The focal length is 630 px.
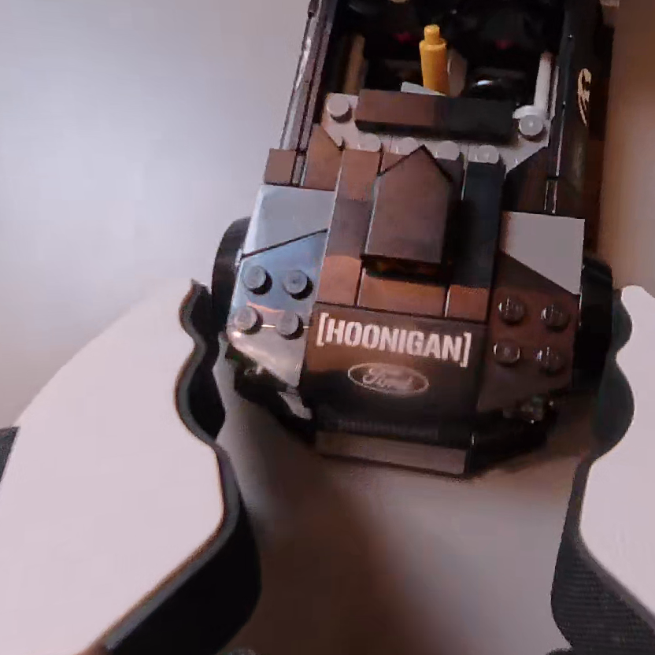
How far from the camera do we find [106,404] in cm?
9.5

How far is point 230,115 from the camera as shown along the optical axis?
6.63 inches

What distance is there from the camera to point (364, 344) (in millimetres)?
115

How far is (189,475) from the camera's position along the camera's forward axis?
8.2cm

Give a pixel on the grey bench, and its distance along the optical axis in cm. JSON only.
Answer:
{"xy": [2, 63], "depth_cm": 18.5}

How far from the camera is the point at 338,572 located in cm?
13.4

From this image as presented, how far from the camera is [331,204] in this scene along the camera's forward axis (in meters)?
0.13

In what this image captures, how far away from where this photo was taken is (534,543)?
0.13 metres

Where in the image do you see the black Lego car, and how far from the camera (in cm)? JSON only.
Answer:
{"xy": [420, 194], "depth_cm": 11.3}

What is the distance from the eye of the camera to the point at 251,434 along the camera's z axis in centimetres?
14.5
